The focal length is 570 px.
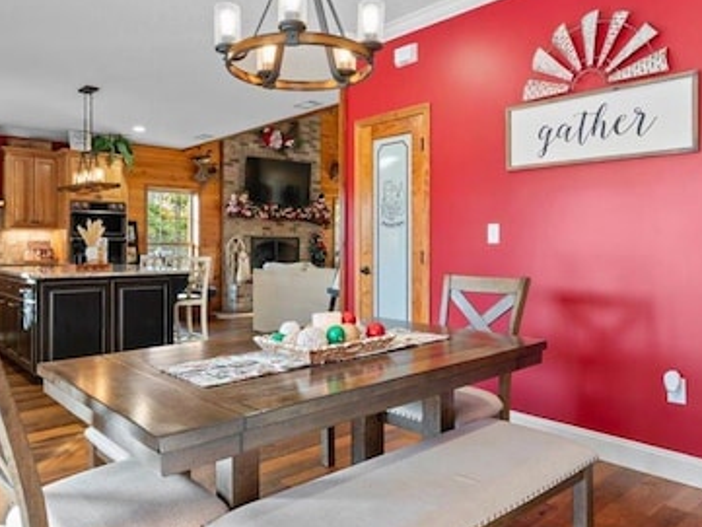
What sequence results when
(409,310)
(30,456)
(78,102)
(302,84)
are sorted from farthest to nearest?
(78,102), (409,310), (302,84), (30,456)

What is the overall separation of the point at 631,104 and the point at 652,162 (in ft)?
1.04

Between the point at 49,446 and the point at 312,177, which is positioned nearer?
the point at 49,446

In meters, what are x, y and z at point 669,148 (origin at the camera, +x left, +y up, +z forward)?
(-1.53, 0.56, 2.84)

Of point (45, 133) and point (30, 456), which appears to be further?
point (45, 133)

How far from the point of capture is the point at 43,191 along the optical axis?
746cm

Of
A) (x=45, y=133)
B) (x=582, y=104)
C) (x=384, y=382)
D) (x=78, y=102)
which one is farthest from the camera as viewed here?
(x=45, y=133)

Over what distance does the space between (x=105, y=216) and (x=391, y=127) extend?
17.0 ft

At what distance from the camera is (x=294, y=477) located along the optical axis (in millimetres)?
2795

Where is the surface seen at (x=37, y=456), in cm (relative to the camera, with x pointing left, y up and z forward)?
(167, -102, 300)

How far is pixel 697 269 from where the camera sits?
281 cm

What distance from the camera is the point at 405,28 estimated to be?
405cm

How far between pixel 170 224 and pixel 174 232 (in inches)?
5.4

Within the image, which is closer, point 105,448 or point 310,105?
point 105,448

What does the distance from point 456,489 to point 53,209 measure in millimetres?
7467

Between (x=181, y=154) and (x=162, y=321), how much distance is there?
182 inches

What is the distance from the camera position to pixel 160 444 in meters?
1.19

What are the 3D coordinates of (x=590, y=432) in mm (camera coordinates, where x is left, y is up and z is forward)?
(-1294, -920, 3219)

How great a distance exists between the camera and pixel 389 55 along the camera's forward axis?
4.17 metres

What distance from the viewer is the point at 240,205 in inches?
358

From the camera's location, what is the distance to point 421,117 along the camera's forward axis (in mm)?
3983

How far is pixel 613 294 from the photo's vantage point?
311cm

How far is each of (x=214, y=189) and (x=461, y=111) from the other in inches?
241
